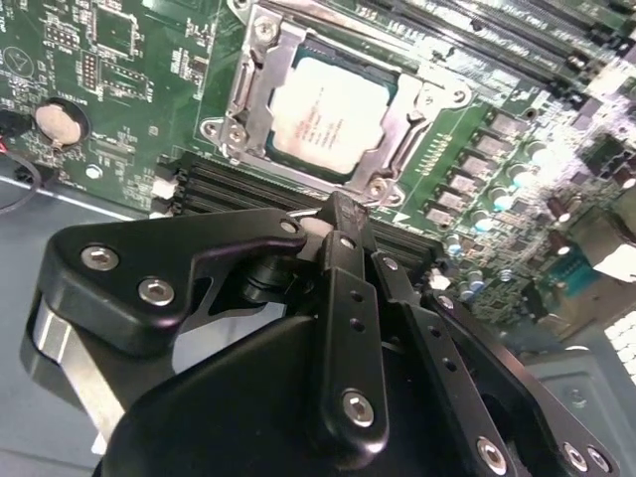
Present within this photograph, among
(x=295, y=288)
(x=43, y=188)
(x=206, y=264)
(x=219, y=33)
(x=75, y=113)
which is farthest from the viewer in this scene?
(x=43, y=188)

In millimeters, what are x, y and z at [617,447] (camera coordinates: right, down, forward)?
(126, 88, 163)

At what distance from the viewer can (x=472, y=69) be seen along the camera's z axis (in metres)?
0.16

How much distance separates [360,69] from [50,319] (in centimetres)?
13.5

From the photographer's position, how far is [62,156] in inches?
7.86

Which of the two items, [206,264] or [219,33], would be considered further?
[219,33]

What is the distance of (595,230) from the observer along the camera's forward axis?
18.9 cm

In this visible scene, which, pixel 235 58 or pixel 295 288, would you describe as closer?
pixel 295 288

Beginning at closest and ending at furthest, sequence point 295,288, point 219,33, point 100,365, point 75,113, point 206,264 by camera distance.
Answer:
point 100,365 < point 206,264 < point 295,288 < point 219,33 < point 75,113

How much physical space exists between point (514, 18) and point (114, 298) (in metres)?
0.16

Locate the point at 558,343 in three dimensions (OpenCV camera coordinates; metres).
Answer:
(0.136, 0.060, 0.218)

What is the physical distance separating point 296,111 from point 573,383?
18.1 cm

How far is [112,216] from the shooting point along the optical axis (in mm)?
212

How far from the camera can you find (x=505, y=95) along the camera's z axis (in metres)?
0.16

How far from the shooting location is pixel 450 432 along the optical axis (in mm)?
68

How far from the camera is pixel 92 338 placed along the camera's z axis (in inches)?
2.63

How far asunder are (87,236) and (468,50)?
149mm

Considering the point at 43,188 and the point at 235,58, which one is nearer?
the point at 235,58

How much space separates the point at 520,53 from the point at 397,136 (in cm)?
5.6

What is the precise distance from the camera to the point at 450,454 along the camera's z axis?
0.07m

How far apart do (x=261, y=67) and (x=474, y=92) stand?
0.09m

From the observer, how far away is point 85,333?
67 millimetres

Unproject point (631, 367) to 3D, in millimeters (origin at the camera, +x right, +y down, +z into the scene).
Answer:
(145, 60, 179)
